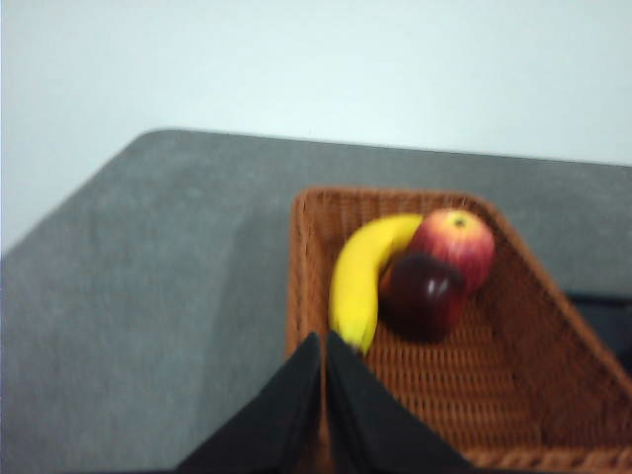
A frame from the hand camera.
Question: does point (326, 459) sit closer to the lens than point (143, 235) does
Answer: Yes.

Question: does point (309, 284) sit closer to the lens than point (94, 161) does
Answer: Yes.

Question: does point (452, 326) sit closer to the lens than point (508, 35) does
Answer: Yes.

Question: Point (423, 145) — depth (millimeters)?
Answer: 748

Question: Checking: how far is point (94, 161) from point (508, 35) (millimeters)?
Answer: 677

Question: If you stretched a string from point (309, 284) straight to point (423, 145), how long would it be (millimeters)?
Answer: 497

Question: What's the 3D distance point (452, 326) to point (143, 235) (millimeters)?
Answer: 317

